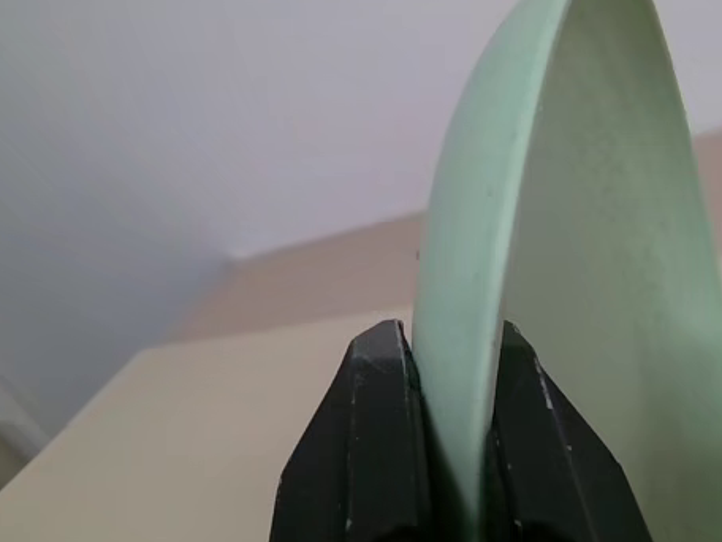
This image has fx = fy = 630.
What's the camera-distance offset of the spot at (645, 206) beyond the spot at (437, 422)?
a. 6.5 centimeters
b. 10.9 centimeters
b
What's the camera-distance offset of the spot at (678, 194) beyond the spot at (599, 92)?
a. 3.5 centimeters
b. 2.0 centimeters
a
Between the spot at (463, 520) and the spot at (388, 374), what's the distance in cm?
1.8 centimeters
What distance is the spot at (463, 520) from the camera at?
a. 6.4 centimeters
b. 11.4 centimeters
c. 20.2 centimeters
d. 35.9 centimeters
a
